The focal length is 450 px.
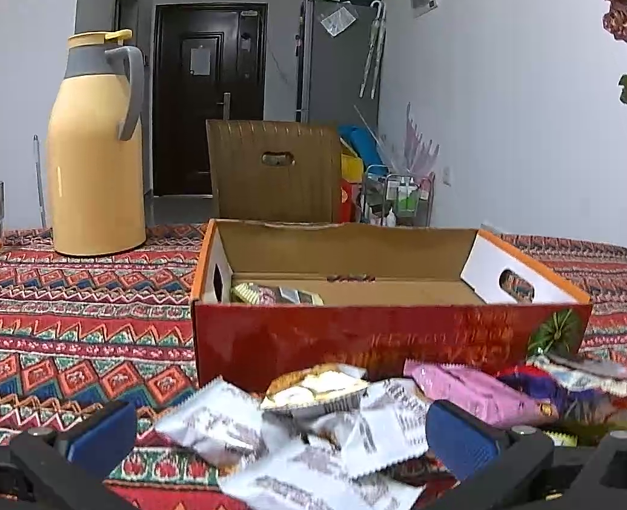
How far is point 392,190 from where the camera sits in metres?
2.11

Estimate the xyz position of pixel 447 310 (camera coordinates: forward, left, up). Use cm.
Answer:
(30.3, -9.3, -3.7)

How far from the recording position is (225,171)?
1.18 m

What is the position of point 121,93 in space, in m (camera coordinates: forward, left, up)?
(0.524, 0.244, 0.214)

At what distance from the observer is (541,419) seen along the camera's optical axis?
0.805ft

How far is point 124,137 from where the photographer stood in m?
0.54

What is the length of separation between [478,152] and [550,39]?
0.62m

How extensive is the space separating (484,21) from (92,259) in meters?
1.71

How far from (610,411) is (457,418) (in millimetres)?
159

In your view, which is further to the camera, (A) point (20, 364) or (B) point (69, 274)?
(B) point (69, 274)

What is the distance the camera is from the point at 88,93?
1.666 ft

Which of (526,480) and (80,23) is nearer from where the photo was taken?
(526,480)

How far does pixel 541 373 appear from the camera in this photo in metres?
0.27

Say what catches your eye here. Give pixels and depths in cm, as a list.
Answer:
- table (60, 324): 37.4 cm
- snack packets (326, 433): 21.7 cm
- open red box (387, 324): 29.9 cm
- chair (275, 169): 123.4 cm

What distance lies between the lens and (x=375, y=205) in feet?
7.44

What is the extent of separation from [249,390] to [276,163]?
39.20 inches

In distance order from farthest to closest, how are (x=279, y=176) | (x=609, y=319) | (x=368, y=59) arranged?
(x=368, y=59) > (x=279, y=176) > (x=609, y=319)

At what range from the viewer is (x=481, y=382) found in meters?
0.28
